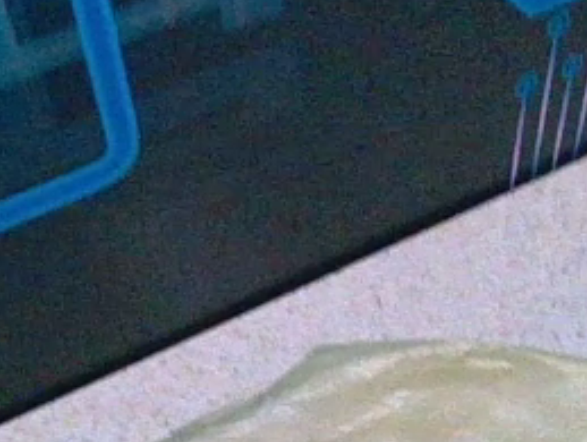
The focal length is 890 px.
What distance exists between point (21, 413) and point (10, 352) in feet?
0.183

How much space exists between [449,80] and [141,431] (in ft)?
0.918

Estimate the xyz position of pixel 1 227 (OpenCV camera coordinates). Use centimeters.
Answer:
(-15.1, 0.4, 44.0)

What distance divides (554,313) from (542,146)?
13.1 centimetres

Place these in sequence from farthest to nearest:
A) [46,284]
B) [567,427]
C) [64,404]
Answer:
[64,404]
[46,284]
[567,427]

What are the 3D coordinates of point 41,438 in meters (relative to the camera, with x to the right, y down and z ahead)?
(-0.151, 0.131, 0.514)

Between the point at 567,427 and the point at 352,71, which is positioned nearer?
the point at 567,427

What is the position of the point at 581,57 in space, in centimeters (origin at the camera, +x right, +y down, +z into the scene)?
(18.4, -10.6, 60.1)

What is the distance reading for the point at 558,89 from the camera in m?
0.609

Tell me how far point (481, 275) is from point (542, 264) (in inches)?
1.58

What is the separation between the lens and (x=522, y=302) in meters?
0.575

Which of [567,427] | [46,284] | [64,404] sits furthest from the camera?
[64,404]

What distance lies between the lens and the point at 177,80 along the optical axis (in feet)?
1.453

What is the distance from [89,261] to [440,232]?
0.252m

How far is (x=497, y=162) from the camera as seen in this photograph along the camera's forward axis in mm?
623

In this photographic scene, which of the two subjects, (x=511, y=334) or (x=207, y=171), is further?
(x=511, y=334)

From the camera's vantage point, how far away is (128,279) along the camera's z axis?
0.510 metres

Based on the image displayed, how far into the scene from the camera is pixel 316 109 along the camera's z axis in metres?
0.505

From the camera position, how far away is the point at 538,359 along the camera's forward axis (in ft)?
0.575

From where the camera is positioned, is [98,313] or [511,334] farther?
[511,334]

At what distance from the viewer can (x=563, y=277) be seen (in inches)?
23.15

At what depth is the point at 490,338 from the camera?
0.569 meters

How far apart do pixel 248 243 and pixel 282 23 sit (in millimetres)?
147
